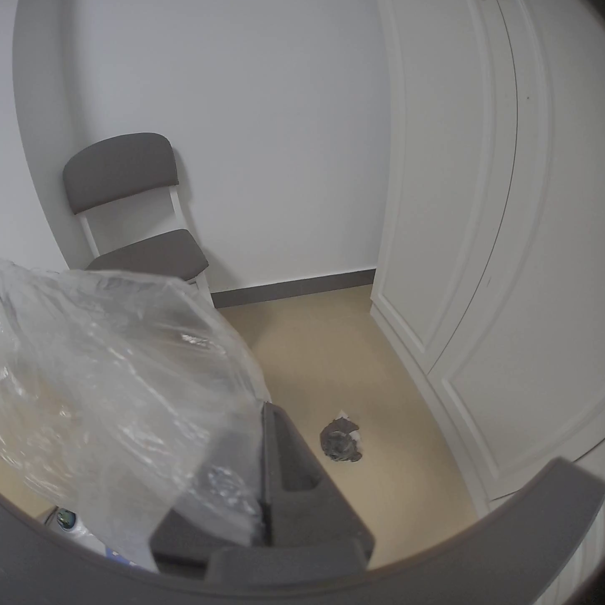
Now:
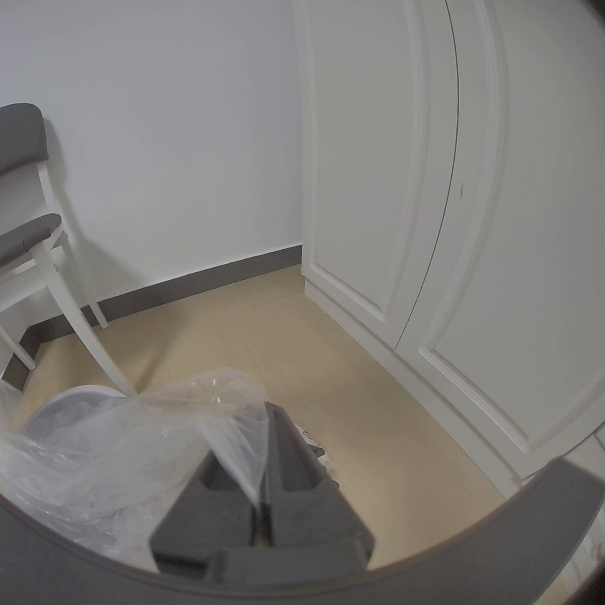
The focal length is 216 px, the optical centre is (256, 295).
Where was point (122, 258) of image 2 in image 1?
[228, 264]
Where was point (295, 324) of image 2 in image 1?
[358, 339]
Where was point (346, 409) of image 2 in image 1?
[381, 411]
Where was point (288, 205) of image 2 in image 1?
[368, 235]
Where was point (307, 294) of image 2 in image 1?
[372, 315]
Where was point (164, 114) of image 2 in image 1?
[274, 155]
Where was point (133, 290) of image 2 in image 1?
[233, 289]
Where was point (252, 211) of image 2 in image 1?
[337, 238]
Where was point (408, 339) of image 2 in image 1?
[437, 371]
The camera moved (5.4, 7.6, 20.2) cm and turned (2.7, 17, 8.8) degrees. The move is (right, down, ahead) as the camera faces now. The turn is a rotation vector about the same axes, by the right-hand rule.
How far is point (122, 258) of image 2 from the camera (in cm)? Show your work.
In image 1: (228, 264)
Lens distortion: too large to triangulate
Estimated depth ≈ 65.7 cm
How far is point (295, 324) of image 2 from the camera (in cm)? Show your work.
In image 1: (358, 339)
Lens distortion: too large to triangulate
Estimated depth ≈ 66.5 cm
